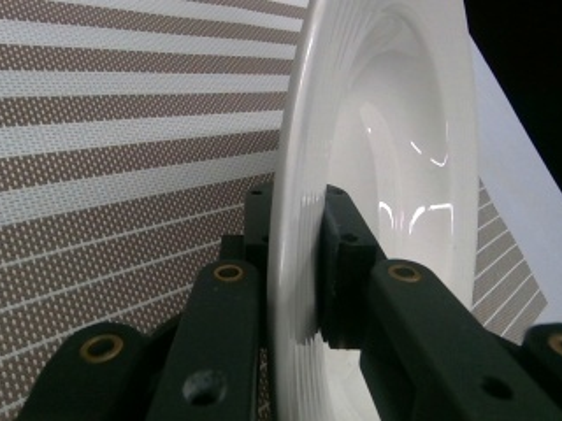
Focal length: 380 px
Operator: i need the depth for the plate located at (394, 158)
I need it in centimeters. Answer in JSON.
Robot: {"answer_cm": 20.1}
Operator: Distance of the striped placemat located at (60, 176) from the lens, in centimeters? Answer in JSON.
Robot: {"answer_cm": 12.6}
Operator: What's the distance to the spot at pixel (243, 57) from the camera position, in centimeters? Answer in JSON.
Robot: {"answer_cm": 20.8}
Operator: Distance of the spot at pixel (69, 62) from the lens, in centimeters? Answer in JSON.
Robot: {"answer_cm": 14.4}
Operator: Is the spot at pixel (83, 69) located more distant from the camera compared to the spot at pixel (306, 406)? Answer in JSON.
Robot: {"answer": true}
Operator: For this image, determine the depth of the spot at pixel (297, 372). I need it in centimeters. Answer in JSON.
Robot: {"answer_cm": 7.7}
